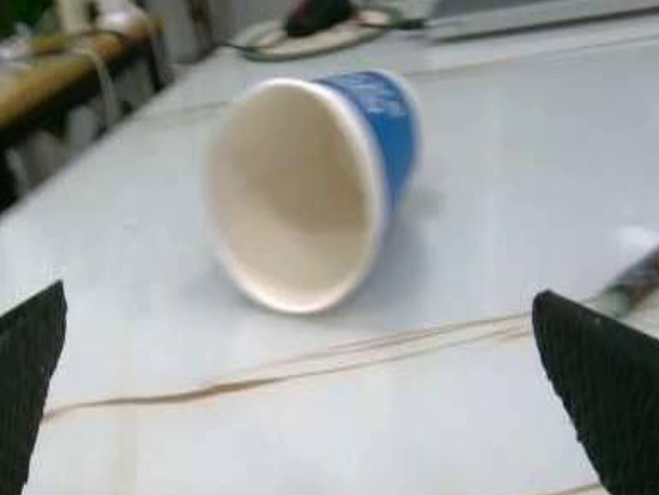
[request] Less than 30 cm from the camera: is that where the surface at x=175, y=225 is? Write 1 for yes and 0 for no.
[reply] 0
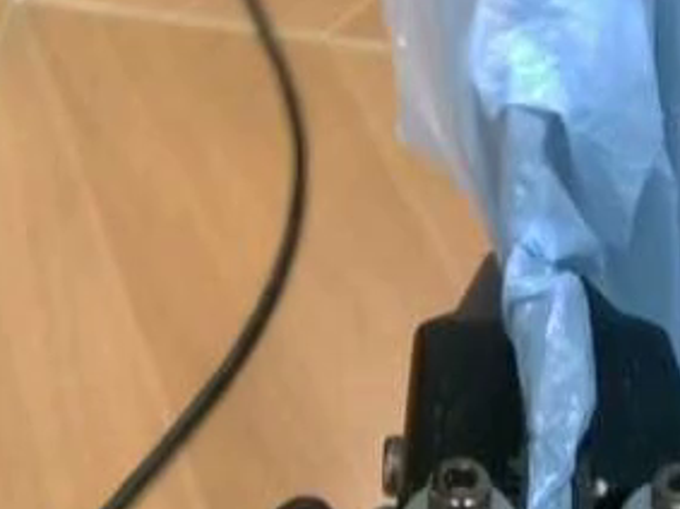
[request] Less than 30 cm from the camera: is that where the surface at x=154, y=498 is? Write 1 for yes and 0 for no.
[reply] 0
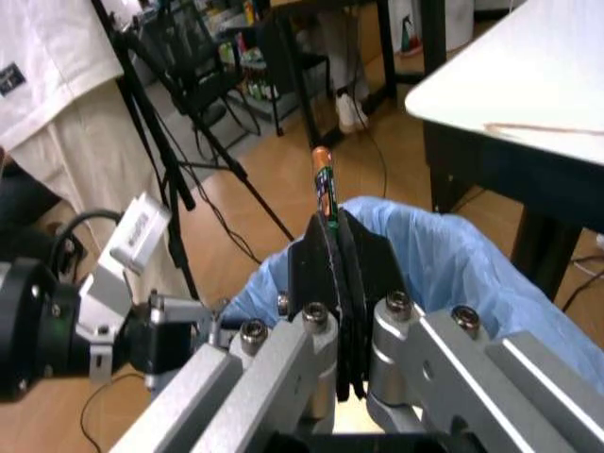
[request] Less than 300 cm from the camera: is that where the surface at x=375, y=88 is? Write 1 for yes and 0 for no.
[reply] 1
